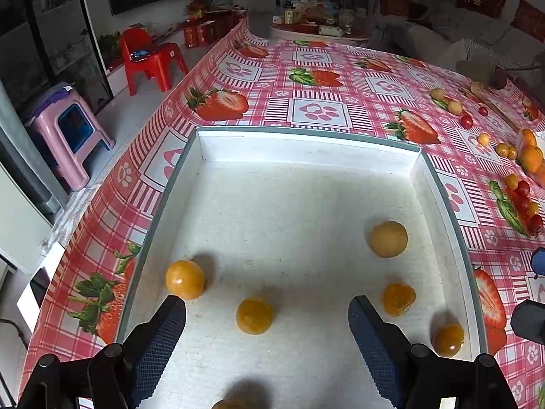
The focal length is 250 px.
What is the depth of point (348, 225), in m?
0.185
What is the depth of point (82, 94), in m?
1.203
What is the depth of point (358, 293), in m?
0.154
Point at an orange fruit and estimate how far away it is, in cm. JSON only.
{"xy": [254, 315], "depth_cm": 13.0}
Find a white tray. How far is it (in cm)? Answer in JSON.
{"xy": [447, 214], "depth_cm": 15.5}
